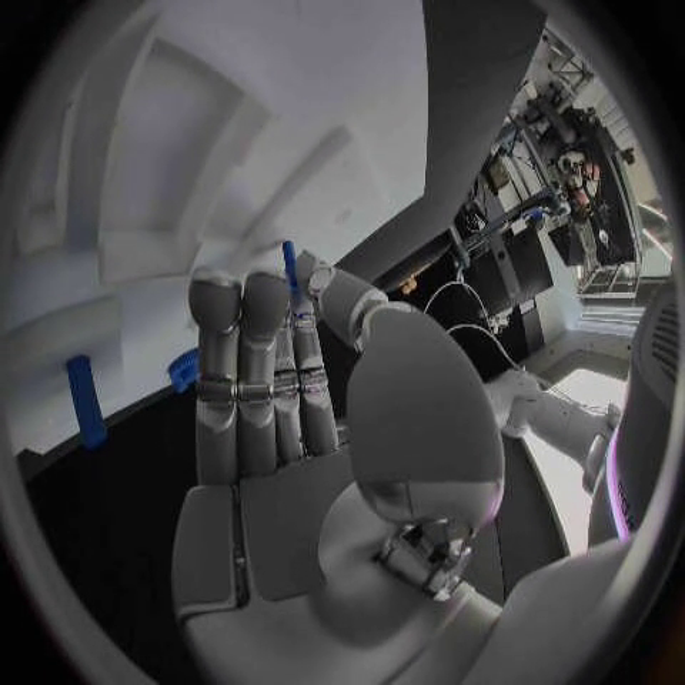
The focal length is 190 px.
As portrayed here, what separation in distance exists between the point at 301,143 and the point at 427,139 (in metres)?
0.104

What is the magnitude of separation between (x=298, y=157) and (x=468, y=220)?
6.146ft

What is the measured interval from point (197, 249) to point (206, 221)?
0.057 ft

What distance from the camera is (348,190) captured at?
4.70 inches

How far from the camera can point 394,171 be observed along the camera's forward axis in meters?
0.127

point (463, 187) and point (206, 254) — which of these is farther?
point (463, 187)

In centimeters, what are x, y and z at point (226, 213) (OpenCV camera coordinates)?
(-5.7, -5.2, 8.0)

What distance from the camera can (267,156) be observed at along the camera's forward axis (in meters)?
0.066

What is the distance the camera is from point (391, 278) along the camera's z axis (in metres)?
1.294

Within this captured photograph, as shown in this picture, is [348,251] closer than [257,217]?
No

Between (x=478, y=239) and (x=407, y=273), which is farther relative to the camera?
(x=407, y=273)

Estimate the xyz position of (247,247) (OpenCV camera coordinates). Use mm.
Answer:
(-60, -50, 113)

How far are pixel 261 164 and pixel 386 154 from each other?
0.278 ft

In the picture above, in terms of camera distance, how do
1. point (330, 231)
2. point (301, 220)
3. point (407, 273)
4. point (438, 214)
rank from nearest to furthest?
point (301, 220)
point (330, 231)
point (438, 214)
point (407, 273)

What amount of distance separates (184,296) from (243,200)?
76 millimetres

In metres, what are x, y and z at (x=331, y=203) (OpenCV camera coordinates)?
(-0.004, -0.078, 0.123)

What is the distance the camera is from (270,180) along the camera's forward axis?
8.0 cm

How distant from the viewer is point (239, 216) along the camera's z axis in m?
0.087

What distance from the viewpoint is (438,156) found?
0.132m

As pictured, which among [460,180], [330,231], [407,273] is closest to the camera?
[330,231]

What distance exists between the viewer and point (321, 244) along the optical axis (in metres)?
0.173

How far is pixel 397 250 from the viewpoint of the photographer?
0.415 m

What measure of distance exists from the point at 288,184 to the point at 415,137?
0.093 metres
